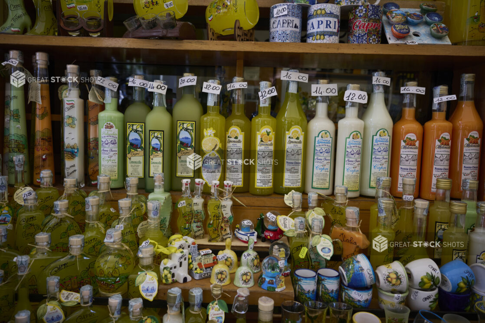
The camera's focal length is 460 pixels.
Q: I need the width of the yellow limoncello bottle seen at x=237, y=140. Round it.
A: 6 centimeters.
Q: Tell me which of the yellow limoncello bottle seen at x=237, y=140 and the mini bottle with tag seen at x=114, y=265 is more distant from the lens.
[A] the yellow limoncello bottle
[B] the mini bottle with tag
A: [A]
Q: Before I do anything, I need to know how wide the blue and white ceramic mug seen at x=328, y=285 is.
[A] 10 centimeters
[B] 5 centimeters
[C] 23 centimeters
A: [B]
